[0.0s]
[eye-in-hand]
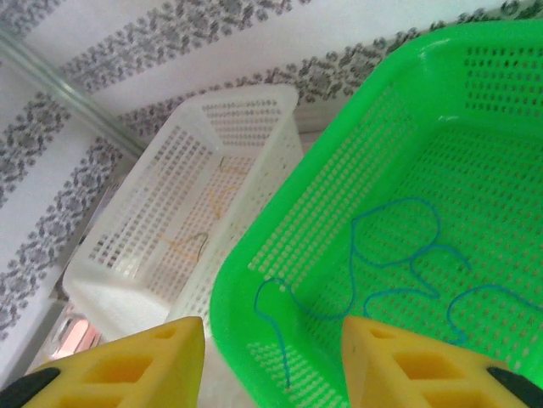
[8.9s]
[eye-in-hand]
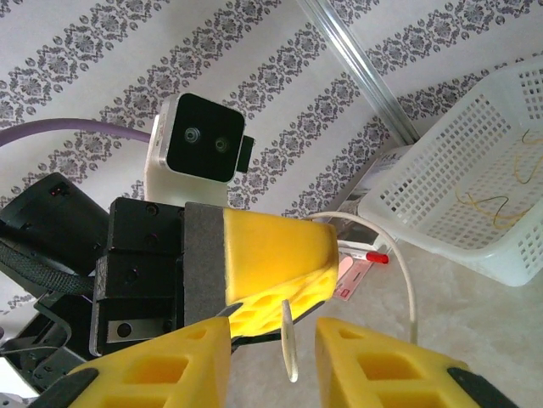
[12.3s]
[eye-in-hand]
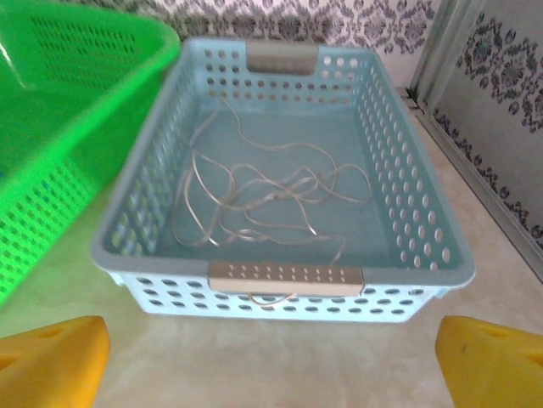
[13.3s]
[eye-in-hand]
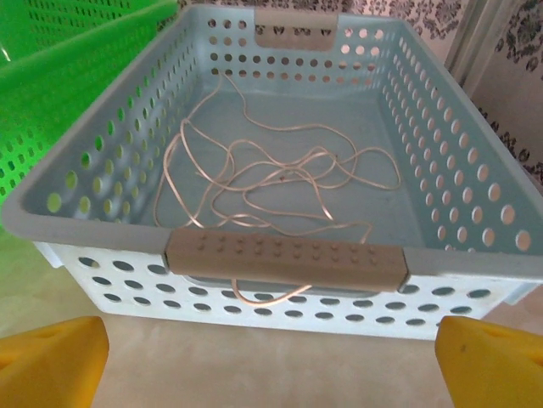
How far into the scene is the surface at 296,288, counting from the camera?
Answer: 135mm
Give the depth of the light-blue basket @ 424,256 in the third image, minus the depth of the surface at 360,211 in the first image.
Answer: -148mm
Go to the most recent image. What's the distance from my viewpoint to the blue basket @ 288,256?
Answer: 107mm
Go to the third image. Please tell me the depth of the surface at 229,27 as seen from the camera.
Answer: 430mm
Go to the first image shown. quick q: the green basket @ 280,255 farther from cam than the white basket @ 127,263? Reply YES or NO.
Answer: NO
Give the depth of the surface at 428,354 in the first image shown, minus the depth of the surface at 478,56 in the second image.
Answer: -501mm
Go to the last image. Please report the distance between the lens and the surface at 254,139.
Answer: 295mm
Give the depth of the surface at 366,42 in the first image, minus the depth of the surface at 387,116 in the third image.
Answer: 68mm
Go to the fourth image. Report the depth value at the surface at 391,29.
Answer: 312mm
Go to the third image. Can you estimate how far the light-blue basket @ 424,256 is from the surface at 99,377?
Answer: 200mm
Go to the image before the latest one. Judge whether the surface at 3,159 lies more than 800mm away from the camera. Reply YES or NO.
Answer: NO
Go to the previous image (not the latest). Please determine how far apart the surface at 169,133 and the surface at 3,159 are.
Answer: 180mm
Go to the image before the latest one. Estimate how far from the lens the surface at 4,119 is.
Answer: 369mm
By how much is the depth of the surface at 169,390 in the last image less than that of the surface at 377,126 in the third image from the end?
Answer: 672mm
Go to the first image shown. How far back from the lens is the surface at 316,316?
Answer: 338mm
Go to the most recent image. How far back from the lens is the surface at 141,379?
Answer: 157mm
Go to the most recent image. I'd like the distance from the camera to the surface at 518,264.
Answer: 110mm
